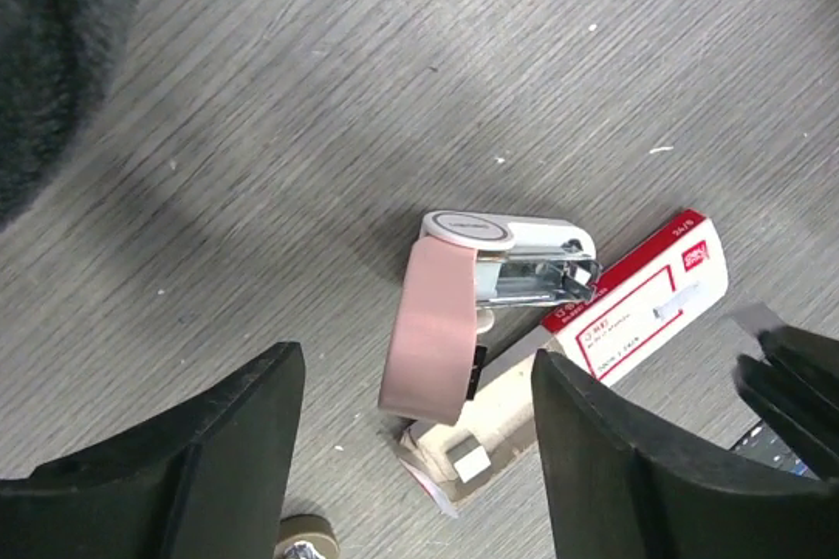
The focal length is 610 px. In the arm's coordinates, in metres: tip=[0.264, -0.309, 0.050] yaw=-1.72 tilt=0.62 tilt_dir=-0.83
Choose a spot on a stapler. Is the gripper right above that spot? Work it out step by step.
Stapler: at (452, 257)
Going straight down, the gripper lands at: (368, 300)
Gap right in the picture ~ 0.007 m
Gap up in the picture ~ 0.025 m
Picture right, in the arm's axes = (cos(yaw), sin(yaw)) = (cos(-1.72), sin(-1.72)) = (-0.149, -0.989)
Picture up, in the arm's axes = (-sin(yaw), cos(yaw)) = (0.989, -0.149)
Move = gap right * picture right + gap up * picture up = 0.007 * (-0.149, -0.989) + 0.025 * (0.989, -0.149) = (0.024, -0.011) m
Target = tip + move = (0.264, -0.309) + (0.024, -0.011) = (0.288, -0.320) m
Length of the move = sqrt(0.024**2 + (-0.011)**2) = 0.026 m
Lined up (within 0.02 m)? 0.026 >= 0.02, so no
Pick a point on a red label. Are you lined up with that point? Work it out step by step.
Red label: at (694, 254)
Going straight down, the gripper lands at: (368, 300)
Gap right in the picture ~ 0.115 m
Gap up in the picture ~ 0.002 m
Picture right, in the arm's axes = (cos(yaw), sin(yaw)) = (cos(-1.72), sin(-1.72)) = (-0.149, -0.989)
Picture up, in the arm's axes = (-sin(yaw), cos(yaw)) = (0.989, -0.149)
Move = gap right * picture right + gap up * picture up = 0.115 * (-0.149, -0.989) + 0.002 * (0.989, -0.149) = (-0.015, -0.114) m
Target = tip + move = (0.264, -0.309) + (-0.015, -0.114) = (0.249, -0.423) m
Length of the move = sqrt((-0.015)**2 + (-0.114)**2) = 0.115 m
Lined up (within 0.02 m)? 0.115 >= 0.02, so no
